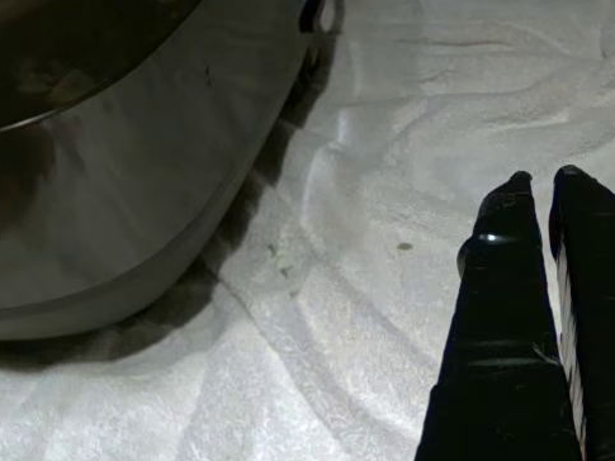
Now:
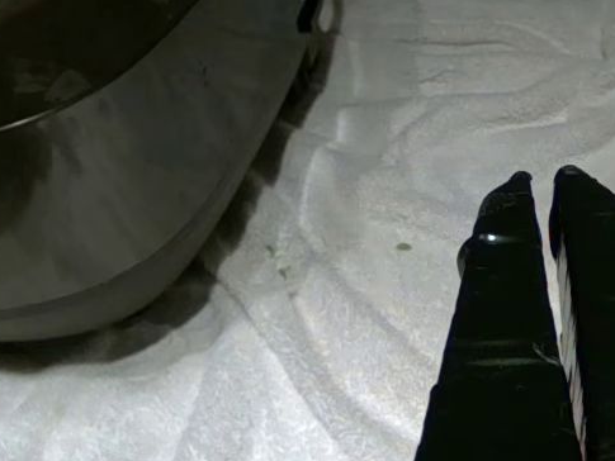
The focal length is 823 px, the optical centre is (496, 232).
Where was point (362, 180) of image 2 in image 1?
[363, 180]
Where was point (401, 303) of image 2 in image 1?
[402, 302]
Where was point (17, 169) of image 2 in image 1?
[20, 168]
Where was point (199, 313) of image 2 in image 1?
[201, 312]
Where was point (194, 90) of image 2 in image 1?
[197, 90]
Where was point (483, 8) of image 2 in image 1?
[484, 8]
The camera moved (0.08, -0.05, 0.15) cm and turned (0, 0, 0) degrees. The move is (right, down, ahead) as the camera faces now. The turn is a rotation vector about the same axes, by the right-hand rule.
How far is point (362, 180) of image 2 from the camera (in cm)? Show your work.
In image 1: (363, 180)
Lens distortion: small
With the camera's turn undone = (363, 180) rotated by (0, 0, 0) degrees = (363, 180)
Disparity in x = 363 - 362 = 1 px, too small to triangulate
Estimated depth ~ 49.8 cm
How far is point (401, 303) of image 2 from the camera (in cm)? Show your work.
In image 1: (402, 302)
Lens distortion: small
With the camera's turn undone = (402, 302) rotated by (0, 0, 0) degrees = (402, 302)
Disparity in x = 402 - 401 = 1 px, too small to triangulate
Estimated depth ~ 43.2 cm
